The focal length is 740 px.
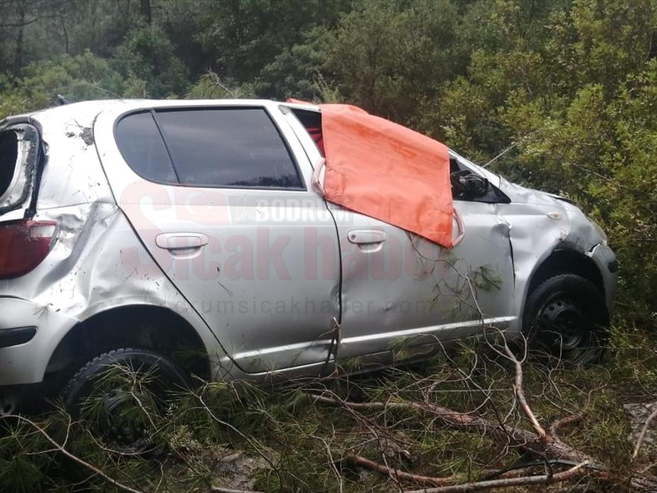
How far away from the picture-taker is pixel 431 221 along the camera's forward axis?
13.1ft

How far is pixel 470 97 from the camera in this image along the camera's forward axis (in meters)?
7.73

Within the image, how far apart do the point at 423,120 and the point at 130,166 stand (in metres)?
5.32

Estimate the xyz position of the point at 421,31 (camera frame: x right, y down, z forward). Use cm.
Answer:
(113, -260, 906)

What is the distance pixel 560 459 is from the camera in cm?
292

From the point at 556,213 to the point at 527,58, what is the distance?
135 inches

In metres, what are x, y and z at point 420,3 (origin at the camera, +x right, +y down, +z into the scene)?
(1.15, -3.06, 9.43)

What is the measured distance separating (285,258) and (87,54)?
32.4ft

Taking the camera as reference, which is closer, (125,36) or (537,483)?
(537,483)

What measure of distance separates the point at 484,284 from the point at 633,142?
188 cm

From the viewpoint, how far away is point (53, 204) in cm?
304

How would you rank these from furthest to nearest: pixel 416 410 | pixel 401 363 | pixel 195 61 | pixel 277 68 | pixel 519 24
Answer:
pixel 195 61 > pixel 277 68 > pixel 519 24 > pixel 401 363 > pixel 416 410

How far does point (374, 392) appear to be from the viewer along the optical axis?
3.52 m

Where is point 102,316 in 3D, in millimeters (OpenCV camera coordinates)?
(-943, 293, 3056)

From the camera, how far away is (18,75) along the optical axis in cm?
1360

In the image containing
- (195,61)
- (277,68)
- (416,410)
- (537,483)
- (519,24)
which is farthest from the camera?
(195,61)

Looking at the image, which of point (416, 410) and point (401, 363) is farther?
point (401, 363)

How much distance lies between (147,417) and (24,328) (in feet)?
1.99

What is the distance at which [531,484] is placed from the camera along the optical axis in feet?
9.22

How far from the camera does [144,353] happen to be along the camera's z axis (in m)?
3.11

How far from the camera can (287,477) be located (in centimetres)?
292

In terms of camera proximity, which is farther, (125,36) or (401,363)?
(125,36)

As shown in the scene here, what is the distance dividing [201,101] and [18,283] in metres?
1.32
